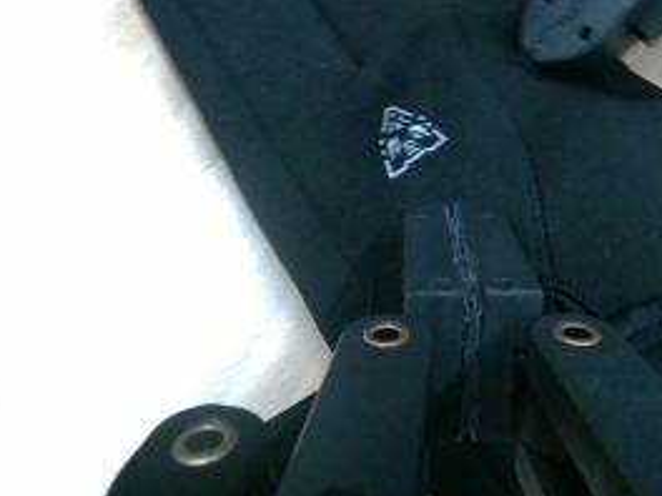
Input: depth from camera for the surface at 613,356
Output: 0.065 m.
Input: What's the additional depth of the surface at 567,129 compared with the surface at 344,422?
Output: 0.049 m.
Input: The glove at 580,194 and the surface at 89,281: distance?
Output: 0.102 m.
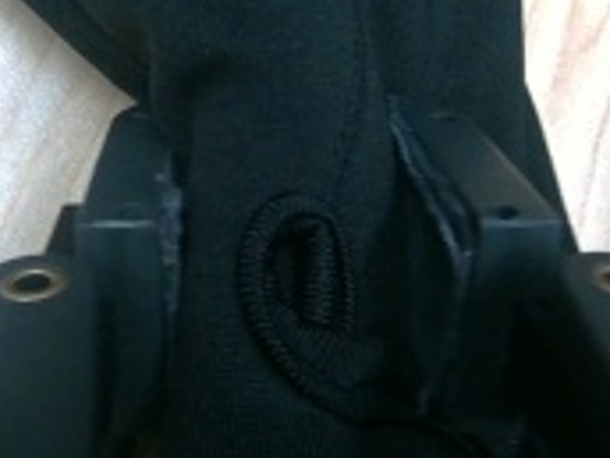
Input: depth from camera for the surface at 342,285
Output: 0.088 m.
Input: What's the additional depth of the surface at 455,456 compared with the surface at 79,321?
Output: 0.021 m.
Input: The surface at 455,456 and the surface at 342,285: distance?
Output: 0.022 m.
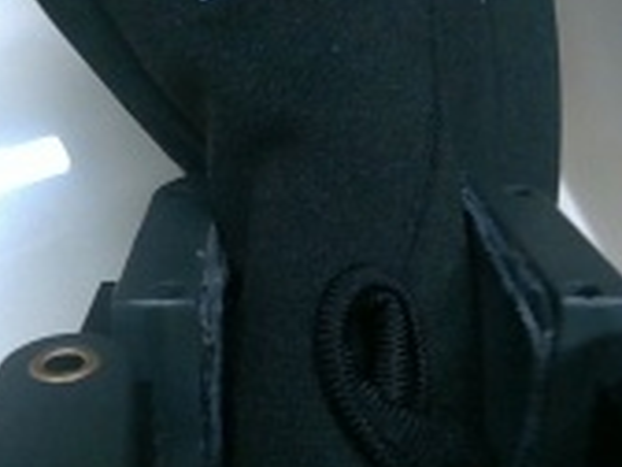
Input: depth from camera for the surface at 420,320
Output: 0.091 m.
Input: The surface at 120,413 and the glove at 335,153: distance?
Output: 0.041 m.
